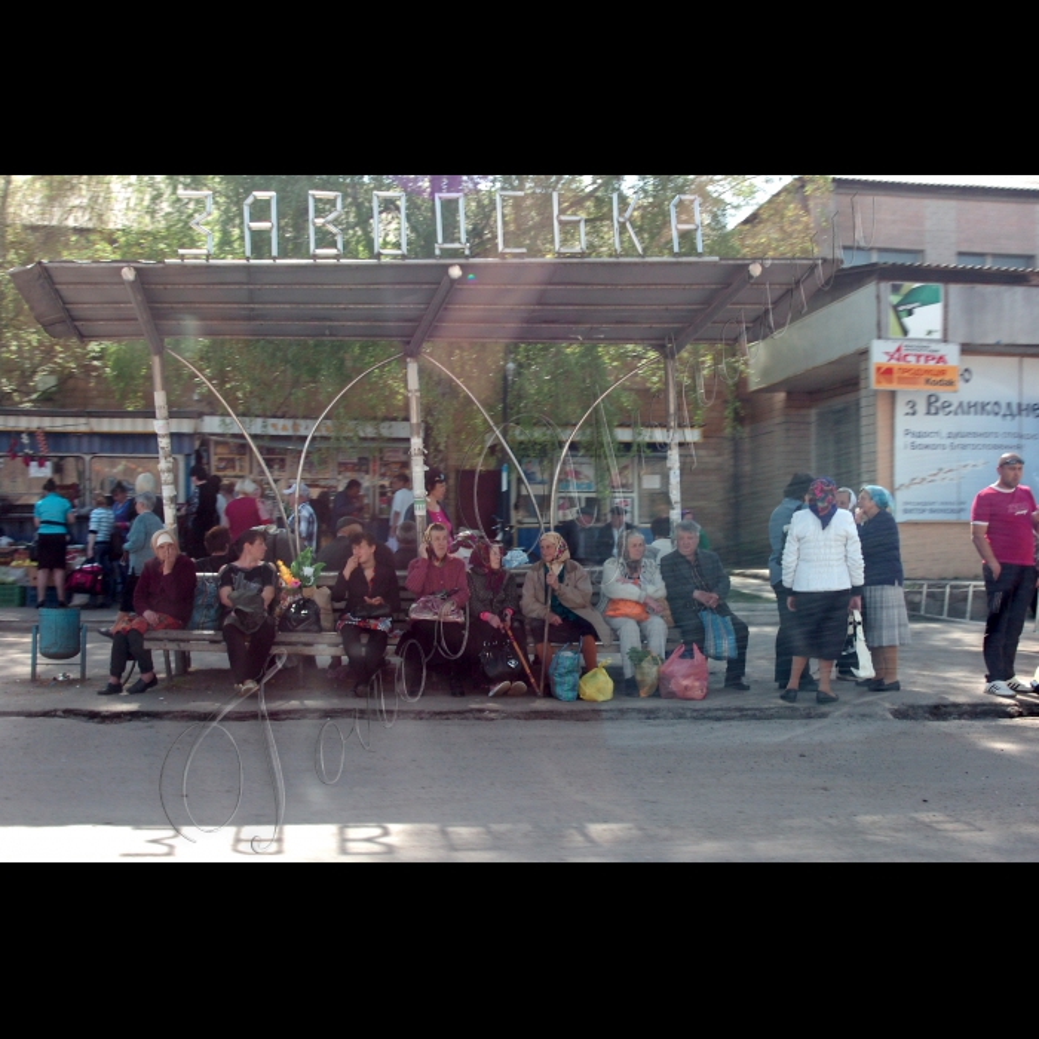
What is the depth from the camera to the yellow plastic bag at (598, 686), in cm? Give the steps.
Edge pixels: (598, 666), (598, 702)
True size across the line of sight ≈ 29.1 cm
Size in pixels = 702 - 666 = 36 px
Focal length ≈ 1000 px
Distance from the camera = focal length × true size / size in pixels = 1000 × 29.1 / 36 = 808.3 cm
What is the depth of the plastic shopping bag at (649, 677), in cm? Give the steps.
Edge pixels: (649, 651), (643, 698)
True size across the line of sight ≈ 38.1 cm
Size in pixels = √((649 - 643)² + (698 - 651)²) = 47 px
Distance from the camera = focal length × true size / size in pixels = 1000 × 38.1 / 47 = 810.6 cm
